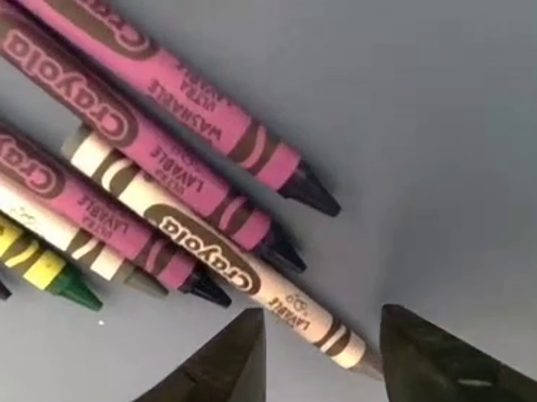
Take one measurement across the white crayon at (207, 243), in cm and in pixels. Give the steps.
Physical size ≈ 7.9 cm
Opposite edges: (70, 139), (360, 360)
Size in pixels = sqrt((360 - 70)^2 + (360 - 139)^2) = 365 px
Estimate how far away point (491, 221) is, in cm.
9.5
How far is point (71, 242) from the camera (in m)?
0.102
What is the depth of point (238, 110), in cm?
8.5
